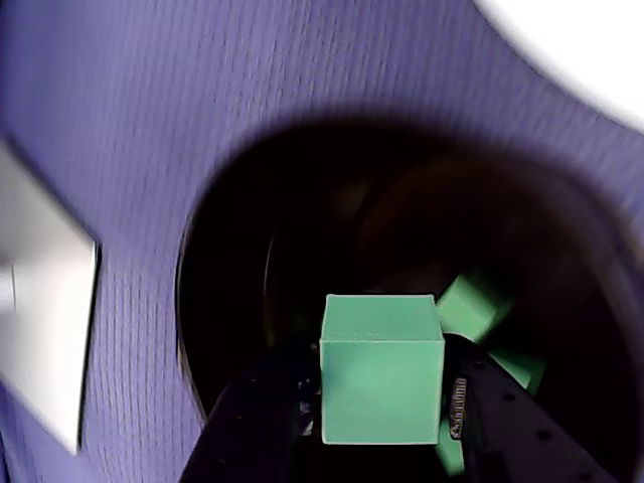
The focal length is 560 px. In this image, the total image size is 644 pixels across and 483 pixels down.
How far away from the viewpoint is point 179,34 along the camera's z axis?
293 millimetres

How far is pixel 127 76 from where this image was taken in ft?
1.040

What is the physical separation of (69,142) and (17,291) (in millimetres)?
155

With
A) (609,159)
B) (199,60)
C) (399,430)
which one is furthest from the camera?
(199,60)

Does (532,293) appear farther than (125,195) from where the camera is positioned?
No

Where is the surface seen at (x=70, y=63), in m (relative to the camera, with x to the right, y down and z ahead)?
(-0.219, -0.131, 0.340)

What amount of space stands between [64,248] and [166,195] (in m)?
0.115

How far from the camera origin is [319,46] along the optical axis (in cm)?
25.3

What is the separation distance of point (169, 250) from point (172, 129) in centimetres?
7.2

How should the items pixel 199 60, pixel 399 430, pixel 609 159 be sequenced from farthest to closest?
pixel 199 60, pixel 609 159, pixel 399 430

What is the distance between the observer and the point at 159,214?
0.316 metres

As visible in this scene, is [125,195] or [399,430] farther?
[125,195]

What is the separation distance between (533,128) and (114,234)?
269mm

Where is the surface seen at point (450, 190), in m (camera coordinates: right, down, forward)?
(0.039, -0.021, 0.245)

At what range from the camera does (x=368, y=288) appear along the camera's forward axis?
0.892 ft

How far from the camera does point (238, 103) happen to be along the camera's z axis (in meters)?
0.280

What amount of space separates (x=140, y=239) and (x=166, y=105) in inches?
3.42

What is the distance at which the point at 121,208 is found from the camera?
331 mm

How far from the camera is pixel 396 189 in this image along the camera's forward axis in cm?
25.7

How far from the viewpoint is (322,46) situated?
252 millimetres

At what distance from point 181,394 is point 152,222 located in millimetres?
111

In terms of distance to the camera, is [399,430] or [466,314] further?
[466,314]

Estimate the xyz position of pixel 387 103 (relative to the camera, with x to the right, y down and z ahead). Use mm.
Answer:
(12, -62, 251)
